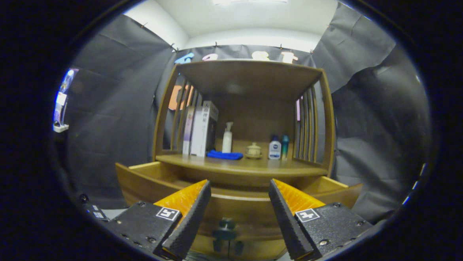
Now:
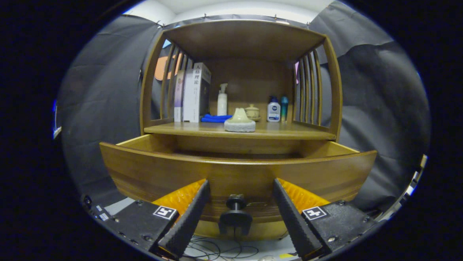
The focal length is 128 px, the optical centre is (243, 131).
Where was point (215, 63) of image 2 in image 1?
[223, 100]
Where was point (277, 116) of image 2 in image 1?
[278, 154]
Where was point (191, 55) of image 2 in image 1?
[201, 91]
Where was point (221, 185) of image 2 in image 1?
[214, 210]
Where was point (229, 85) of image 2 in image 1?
[235, 123]
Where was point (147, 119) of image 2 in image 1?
[159, 148]
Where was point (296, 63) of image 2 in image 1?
[297, 100]
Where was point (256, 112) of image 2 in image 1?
[257, 150]
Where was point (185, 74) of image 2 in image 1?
[195, 111]
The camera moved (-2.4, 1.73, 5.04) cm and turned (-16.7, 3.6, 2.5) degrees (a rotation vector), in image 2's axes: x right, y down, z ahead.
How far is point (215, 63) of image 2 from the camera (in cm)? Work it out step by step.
In image 1: (223, 100)
Lens distortion: too large to triangulate
Depth by eye ≈ 55.8 cm
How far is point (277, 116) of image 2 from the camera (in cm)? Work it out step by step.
In image 1: (278, 154)
Lens distortion: small
Without the rotation = (278, 154) rotated by (16.7, -3.6, -2.5) degrees = (269, 115)
Shift in x = 269 - 277 = -8 px, too small to triangulate
Depth by eye ≈ 58.2 cm
